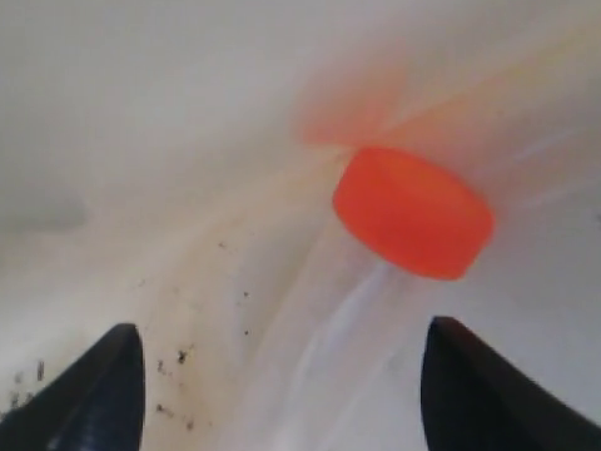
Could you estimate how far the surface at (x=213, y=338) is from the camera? 186 mm
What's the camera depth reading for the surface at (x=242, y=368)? 187 mm
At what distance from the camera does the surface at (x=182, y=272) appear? 180 mm
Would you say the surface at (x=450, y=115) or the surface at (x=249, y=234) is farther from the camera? The surface at (x=249, y=234)
